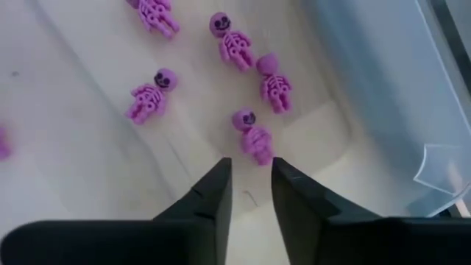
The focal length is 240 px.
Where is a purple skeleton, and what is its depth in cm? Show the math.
Pixel: (234, 44)
Edges: (219, 46), (245, 36)
Apparent size = √((245 - 219)² + (46 - 36)²) = 28 px
Physical size ≈ 1.6 cm
Distance from the camera = focal length × physical size / apparent size = 240 × 1.6 / 28 = 13.7 cm
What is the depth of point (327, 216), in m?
0.060
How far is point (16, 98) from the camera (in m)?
0.131
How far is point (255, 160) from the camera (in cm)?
14.9
